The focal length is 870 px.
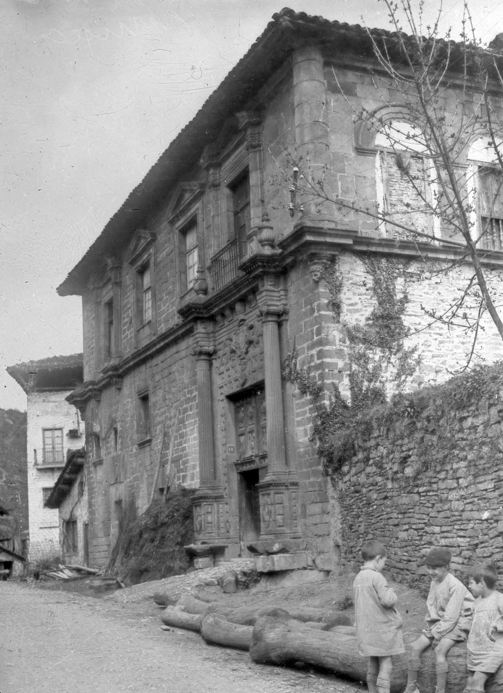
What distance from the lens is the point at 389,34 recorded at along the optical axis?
13969 mm

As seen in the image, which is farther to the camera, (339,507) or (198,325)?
(198,325)

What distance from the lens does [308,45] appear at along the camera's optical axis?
569 inches

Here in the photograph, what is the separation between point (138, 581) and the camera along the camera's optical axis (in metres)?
17.3

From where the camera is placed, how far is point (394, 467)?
11.5 metres

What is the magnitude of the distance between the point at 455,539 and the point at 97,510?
16.2m

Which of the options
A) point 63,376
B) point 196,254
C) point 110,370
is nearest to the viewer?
point 196,254

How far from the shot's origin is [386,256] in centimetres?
1430

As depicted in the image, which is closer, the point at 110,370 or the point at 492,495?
the point at 492,495

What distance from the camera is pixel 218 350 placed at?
17.2 m

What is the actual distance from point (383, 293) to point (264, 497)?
3817 mm

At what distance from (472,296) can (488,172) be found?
2.49m

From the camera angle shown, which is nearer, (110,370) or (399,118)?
(399,118)

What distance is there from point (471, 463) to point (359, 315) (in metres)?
4.44

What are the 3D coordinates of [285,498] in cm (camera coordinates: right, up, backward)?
(54, -241, -1386)

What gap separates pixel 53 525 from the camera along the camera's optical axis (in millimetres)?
39719

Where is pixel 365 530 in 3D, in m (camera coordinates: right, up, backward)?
(1.59, -2.56, -12.14)

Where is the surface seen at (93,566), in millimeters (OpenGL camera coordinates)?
(-4482, -6226, -24719)

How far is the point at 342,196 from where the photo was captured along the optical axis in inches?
561

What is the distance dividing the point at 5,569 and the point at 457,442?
22.5 m

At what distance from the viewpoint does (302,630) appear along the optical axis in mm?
8164

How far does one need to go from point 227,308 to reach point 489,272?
15.9 ft

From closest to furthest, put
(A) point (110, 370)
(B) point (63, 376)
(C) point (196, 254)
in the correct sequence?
(C) point (196, 254) → (A) point (110, 370) → (B) point (63, 376)
